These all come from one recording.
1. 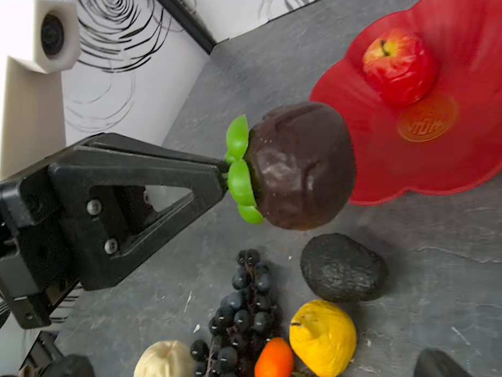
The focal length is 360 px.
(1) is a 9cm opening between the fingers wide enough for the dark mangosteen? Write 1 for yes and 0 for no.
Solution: 1
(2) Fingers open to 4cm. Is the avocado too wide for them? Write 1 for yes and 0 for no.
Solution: 1
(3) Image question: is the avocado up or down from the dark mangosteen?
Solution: down
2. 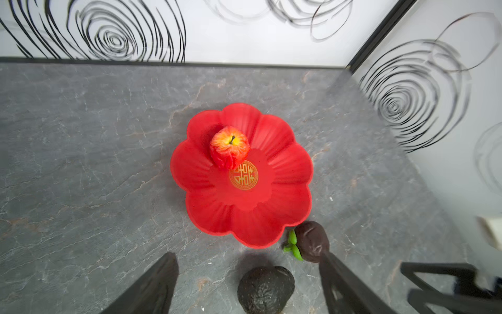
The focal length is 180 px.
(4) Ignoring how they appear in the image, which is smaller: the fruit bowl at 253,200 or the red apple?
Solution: red apple
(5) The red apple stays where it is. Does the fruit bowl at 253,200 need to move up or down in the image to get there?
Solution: up
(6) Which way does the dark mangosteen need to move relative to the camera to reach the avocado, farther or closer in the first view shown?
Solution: farther
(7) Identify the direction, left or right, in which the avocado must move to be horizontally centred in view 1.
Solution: left
